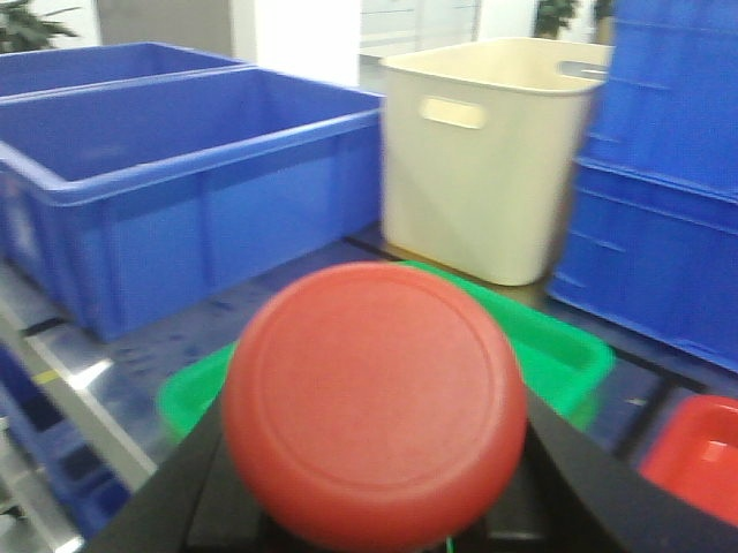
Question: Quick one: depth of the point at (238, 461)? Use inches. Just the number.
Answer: 2.9

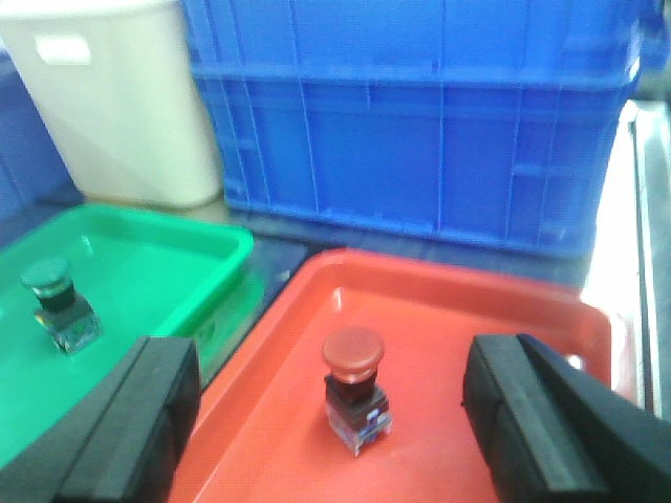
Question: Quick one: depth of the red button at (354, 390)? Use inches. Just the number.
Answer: 12.4

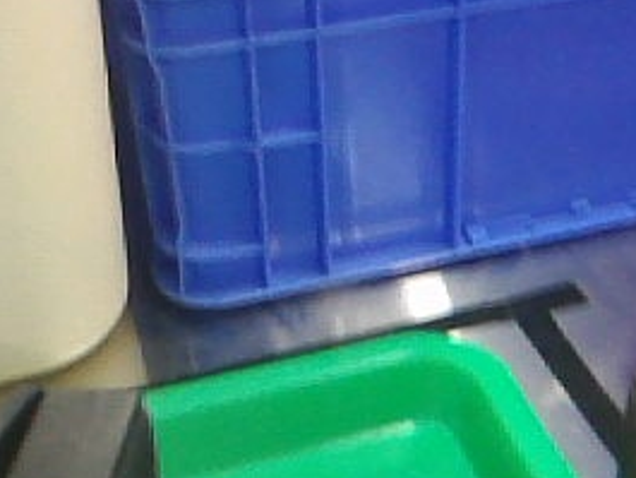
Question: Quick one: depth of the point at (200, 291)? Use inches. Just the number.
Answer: 21.4

